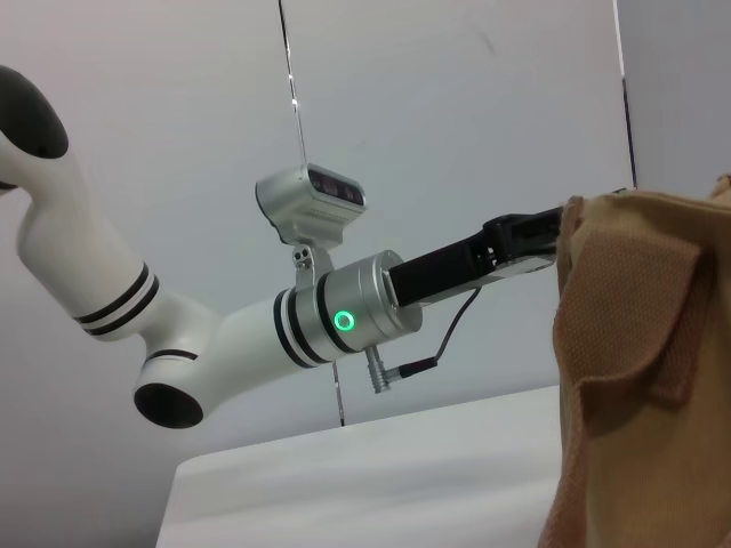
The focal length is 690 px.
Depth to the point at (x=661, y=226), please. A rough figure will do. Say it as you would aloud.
Twenty-nine centimetres.

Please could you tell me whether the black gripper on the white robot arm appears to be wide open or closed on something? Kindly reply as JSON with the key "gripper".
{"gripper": "closed on something"}

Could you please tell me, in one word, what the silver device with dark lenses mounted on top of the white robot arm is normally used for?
Imaging

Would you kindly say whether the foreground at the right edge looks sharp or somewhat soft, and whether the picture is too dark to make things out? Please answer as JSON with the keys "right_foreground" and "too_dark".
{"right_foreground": "somewhat soft", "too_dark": false}

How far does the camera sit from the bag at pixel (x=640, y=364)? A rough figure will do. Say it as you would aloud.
Twenty-eight centimetres.

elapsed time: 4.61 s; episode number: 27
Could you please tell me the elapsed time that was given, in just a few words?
4.61 s

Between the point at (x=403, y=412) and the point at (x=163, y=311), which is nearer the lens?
The point at (x=163, y=311).

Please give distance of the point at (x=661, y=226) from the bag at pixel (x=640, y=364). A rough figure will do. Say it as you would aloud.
Six centimetres.

